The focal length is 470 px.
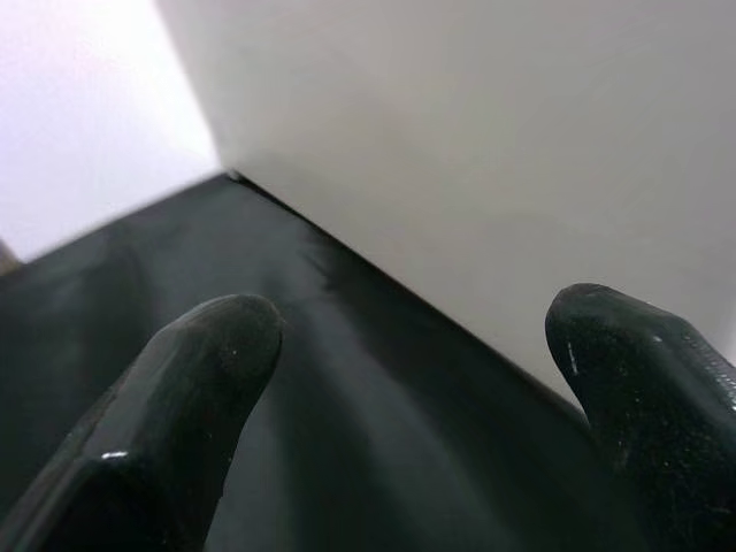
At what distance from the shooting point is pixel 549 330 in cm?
10.0

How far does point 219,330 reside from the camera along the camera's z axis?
7.6 centimetres

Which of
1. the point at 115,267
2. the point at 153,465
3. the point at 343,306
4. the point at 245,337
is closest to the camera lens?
the point at 153,465

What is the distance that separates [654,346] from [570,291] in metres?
0.028

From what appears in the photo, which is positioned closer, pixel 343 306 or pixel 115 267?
pixel 343 306

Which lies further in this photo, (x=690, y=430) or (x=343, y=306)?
(x=343, y=306)

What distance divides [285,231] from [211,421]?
12.00 inches

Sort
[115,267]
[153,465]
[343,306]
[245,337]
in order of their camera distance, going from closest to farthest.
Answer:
[153,465]
[245,337]
[343,306]
[115,267]

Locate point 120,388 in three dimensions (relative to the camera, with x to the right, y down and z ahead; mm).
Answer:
(-35, 15, 63)

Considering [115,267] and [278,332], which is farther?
[115,267]

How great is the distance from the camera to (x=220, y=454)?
0.070m

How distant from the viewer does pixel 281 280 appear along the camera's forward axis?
1.029 ft

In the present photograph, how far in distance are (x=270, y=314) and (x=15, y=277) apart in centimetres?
44.1

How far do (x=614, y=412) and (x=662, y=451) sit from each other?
1.2 cm

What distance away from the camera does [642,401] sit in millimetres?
68

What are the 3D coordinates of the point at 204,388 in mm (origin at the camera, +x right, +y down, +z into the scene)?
(-25, 16, 67)

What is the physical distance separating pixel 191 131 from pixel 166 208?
84mm

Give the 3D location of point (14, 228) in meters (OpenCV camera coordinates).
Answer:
(-0.331, -0.043, 0.423)

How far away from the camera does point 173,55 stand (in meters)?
0.427

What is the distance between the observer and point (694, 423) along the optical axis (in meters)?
0.059

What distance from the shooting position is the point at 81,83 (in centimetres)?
39.9

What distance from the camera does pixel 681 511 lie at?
6.1 centimetres
